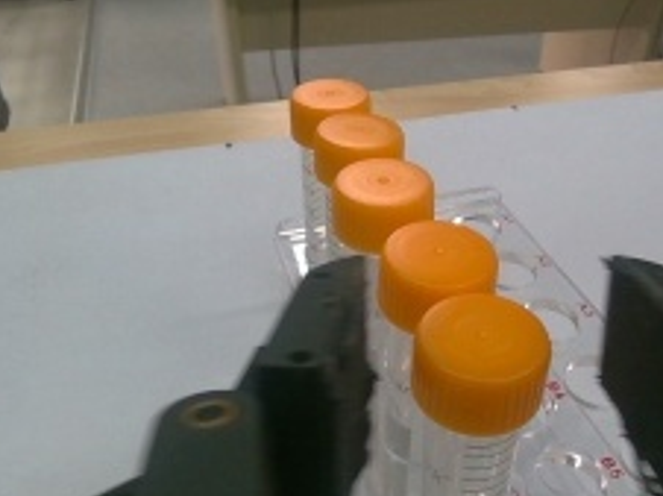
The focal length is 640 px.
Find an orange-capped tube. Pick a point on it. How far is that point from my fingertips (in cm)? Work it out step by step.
Where the fingertips would meet: pixel (478, 310), depth ≈ 11.2 cm
Orange-capped tube: pixel (385, 189), depth ≈ 12.6 cm
Forward = object depth - fingertip depth = 12.6 - 11.2 = 1.4 cm
Right of the fingertips ≈ -1.7 cm
Down from the fingertips ≈ -2.4 cm
Distance = sqrt(forward^2 + right^2 + down^2) = sqrt(1.4^2 + (-1.7)^2 + (-2.4)^2) = 3.3 cm
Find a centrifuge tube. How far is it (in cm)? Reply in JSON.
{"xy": [479, 336], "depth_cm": 9.5}
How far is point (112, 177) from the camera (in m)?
0.35
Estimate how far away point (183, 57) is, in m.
2.33
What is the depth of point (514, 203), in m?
0.35
